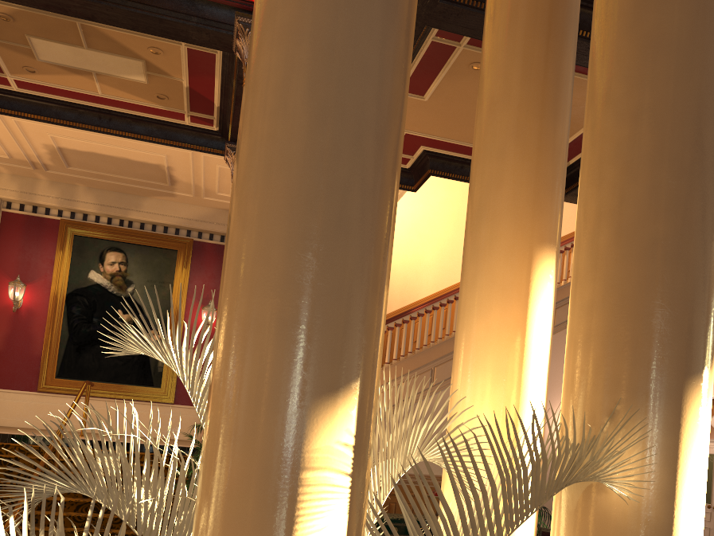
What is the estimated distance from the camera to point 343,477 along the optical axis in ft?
4.26

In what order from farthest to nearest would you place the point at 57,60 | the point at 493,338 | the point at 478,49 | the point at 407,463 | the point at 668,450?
1. the point at 57,60
2. the point at 478,49
3. the point at 493,338
4. the point at 407,463
5. the point at 668,450

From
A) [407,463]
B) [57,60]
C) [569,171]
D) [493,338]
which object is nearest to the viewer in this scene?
[407,463]

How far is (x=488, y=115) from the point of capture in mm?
2571

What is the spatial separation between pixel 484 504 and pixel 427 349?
1042 centimetres

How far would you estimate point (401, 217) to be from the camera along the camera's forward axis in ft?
54.1

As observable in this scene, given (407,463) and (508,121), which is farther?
(508,121)

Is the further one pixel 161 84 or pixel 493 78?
pixel 161 84

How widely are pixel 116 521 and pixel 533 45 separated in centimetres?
803

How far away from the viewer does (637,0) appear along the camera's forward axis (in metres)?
1.72

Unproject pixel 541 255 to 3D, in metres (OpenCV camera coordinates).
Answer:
(0.64, -0.04, 2.39)

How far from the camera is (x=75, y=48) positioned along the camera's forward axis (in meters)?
9.10

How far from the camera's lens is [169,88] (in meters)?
9.80

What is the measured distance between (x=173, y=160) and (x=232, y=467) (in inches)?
468

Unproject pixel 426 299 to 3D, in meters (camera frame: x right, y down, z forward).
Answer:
(1.62, 0.74, 16.18)

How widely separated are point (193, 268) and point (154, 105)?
17.1 ft

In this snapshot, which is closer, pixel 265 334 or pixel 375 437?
pixel 265 334

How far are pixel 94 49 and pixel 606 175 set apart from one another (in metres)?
8.61

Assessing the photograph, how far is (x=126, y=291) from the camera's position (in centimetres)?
1460

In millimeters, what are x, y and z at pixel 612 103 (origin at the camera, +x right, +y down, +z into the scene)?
(605, -386, 1702)

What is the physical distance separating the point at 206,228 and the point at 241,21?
7894 millimetres

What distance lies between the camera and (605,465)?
4.79ft

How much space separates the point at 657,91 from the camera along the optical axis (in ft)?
5.37
